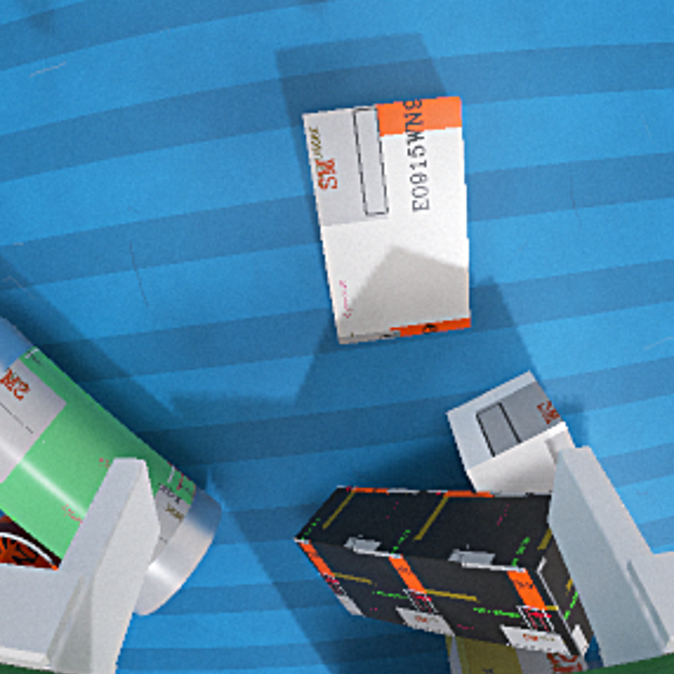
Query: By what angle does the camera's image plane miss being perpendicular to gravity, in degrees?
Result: 20 degrees.
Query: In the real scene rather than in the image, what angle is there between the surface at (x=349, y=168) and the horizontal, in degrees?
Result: 16 degrees.
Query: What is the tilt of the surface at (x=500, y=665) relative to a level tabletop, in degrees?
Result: 90 degrees.
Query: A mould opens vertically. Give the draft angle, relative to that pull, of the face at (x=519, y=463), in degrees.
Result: 90 degrees.
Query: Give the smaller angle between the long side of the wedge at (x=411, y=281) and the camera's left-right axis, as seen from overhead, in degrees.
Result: 82 degrees.
